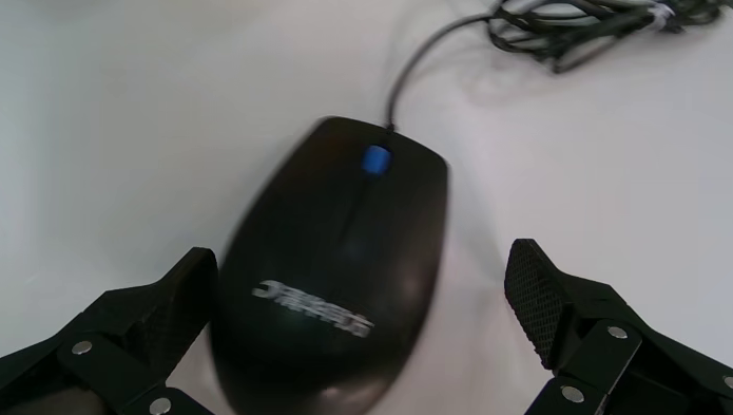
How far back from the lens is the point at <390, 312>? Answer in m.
0.132
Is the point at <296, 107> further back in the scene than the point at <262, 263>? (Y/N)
Y
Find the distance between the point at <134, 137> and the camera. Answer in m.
0.194
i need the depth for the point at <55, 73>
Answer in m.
0.200
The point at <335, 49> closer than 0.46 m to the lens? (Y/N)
Y
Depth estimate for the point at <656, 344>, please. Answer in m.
0.100
